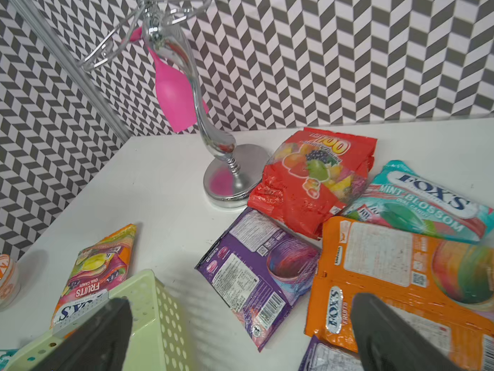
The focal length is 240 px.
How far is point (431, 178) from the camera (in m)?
0.35
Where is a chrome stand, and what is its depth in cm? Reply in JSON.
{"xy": [233, 172], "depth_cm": 46.5}
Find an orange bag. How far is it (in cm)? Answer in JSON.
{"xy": [445, 282], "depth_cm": 23.6}
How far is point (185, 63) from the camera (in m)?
0.34
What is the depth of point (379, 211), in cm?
31.7
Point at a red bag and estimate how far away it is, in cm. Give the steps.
Position in the image: (316, 169)
Endpoints: (288, 227), (338, 133)
Size in the image = √((338 - 288)² + (227 - 133)²) = 106 px
Actual size ≈ 16.3 cm
Distance from the camera = focal length × actual size / size in the image = 240 × 16.3 / 106 = 36.9 cm
